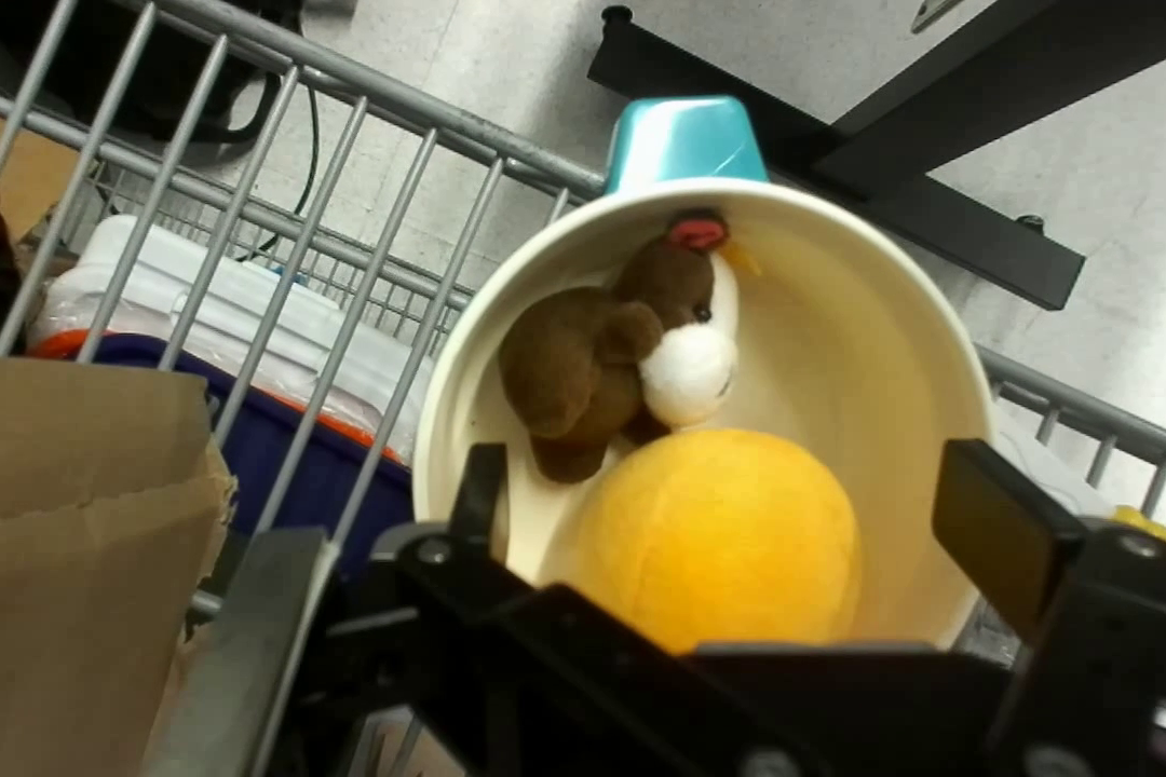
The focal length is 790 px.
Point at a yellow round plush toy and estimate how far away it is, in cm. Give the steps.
Position in the image: (731, 540)
Endpoints: (579, 548), (859, 530)
Span in pixels = √((859 − 579)² + (548 − 530)²) = 281 px
Real span ≈ 6.3 cm
Distance from the camera = focal length × real span / span in pixels = 790 × 6.3 / 281 = 17.7 cm
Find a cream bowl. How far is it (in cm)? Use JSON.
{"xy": [866, 325], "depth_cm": 18.3}
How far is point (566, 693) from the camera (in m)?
0.09
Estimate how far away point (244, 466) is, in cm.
57.7
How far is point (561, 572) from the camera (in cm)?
18.8
